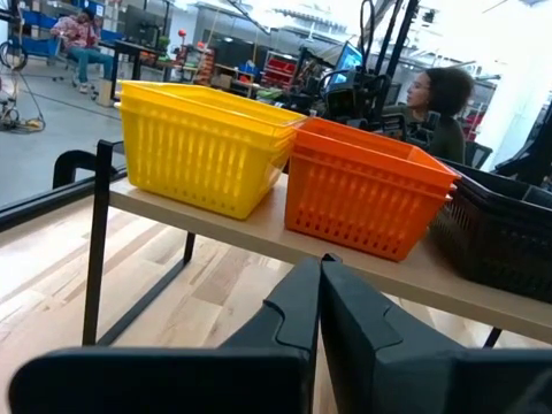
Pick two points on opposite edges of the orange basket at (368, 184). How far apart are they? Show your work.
Real span ≈ 10.1 cm
Edge pixels: (290, 169), (436, 212)
Apparent span = √((436 − 290)² + (212 − 169)²) = 152 px
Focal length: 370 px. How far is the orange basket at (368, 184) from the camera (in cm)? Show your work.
Depth = focal length × real span / apparent span = 370 × 10.1 / 152 = 24.6 cm
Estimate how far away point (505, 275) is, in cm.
27.2
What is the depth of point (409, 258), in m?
0.29
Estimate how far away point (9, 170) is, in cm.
271.1
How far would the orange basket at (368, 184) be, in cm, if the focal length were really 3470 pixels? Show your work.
Depth = focal length × real span / apparent span = 3470 × 10.1 / 152 = 230.6 cm
